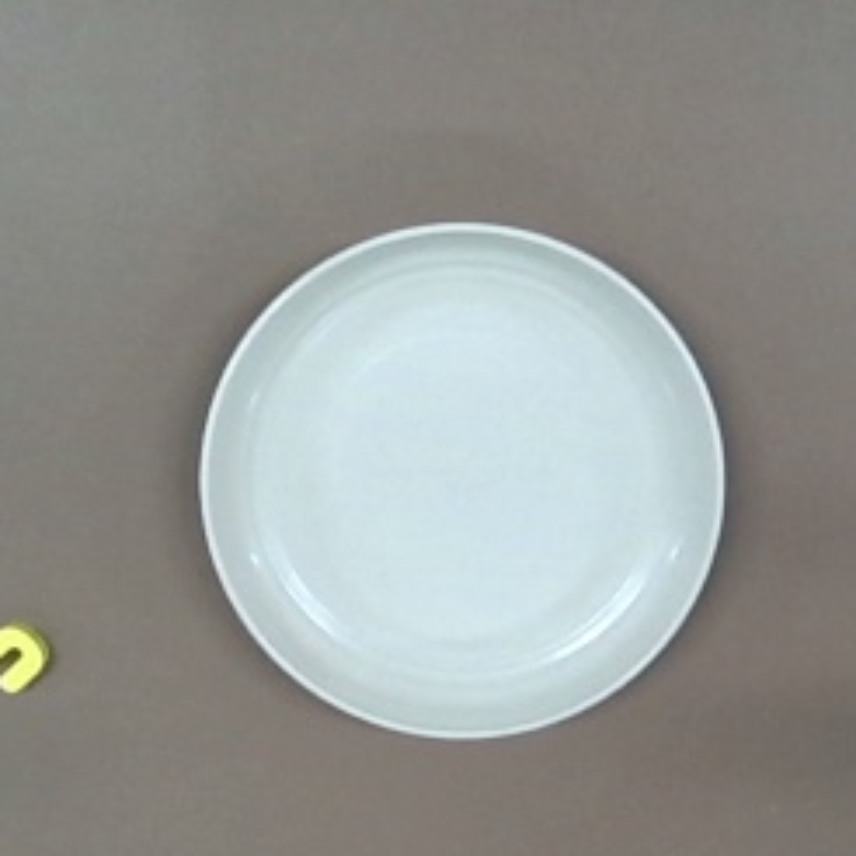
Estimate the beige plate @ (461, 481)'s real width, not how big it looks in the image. Approximately 0.199 m.
